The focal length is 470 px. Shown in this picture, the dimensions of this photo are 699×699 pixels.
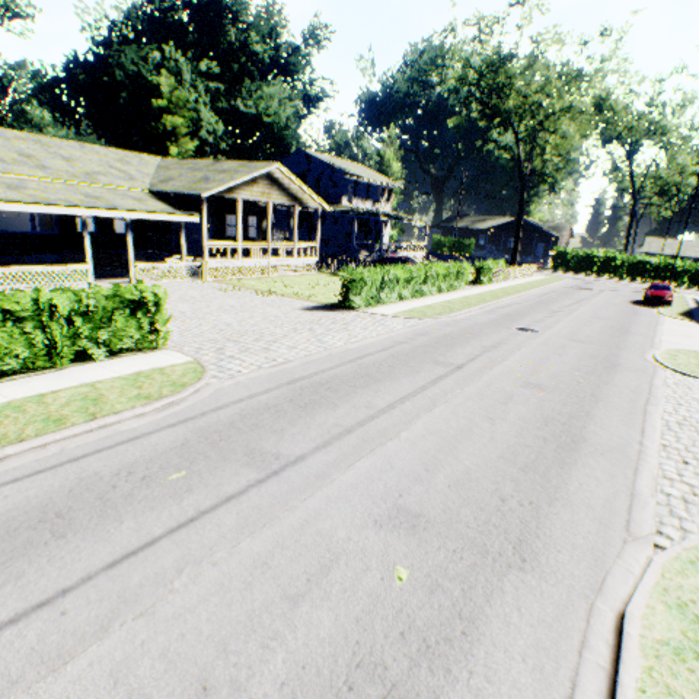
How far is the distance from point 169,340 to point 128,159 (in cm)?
2165

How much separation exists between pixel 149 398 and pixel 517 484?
24.9 ft

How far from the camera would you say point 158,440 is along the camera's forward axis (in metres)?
8.53

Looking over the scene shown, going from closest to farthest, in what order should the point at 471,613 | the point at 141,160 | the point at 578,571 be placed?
1. the point at 471,613
2. the point at 578,571
3. the point at 141,160

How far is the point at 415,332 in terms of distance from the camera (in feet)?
60.6

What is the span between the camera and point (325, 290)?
27.5 m

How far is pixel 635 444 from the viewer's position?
31.2 feet

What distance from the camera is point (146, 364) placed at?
12.2m

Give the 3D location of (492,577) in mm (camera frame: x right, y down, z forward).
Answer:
(1803, 2863, 5516)

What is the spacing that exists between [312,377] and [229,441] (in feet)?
13.2

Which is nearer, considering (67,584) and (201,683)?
(201,683)

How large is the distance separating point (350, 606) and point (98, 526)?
3488mm

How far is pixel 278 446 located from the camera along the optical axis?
8554 mm

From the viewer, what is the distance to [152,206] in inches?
979

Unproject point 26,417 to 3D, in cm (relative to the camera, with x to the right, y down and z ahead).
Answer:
(-583, 127, 888)

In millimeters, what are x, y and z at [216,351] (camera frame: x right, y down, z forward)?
(-3810, 113, 13864)

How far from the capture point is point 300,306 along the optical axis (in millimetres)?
22086

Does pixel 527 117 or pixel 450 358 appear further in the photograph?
pixel 527 117

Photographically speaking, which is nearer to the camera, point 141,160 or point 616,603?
point 616,603

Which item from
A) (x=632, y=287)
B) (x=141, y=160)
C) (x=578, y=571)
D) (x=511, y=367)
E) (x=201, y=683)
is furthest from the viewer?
(x=632, y=287)

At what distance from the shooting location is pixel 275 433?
9.07 meters

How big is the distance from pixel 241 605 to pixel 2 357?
8603 millimetres

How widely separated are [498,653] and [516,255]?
47.9 metres
